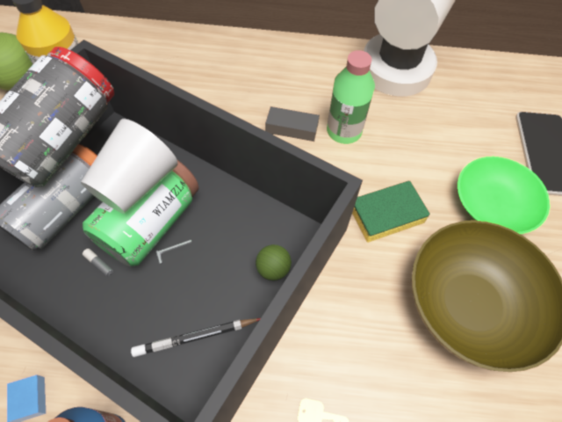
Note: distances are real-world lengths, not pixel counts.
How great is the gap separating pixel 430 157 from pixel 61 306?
0.523 meters

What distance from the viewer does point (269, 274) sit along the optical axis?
49.4 cm

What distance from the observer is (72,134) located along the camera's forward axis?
479 mm

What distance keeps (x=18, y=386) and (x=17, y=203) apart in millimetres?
196

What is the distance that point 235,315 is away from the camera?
1.645 feet

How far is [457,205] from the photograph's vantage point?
58.0 centimetres

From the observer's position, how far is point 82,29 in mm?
742

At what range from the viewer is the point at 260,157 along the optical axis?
20.27 inches

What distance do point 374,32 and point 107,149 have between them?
1.883 meters

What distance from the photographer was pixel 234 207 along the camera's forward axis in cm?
57.2

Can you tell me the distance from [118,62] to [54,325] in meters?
0.321

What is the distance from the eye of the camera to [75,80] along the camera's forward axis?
466 mm

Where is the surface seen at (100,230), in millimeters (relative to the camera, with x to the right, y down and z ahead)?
(-194, 21, 467)

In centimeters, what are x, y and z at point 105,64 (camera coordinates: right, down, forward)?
(-22.1, -18.5, 54.9)

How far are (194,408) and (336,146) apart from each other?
38.9cm

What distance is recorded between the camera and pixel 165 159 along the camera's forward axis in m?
0.456

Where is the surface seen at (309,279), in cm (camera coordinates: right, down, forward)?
(3.1, 7.3, 45.8)

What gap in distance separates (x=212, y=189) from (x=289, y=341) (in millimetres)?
227
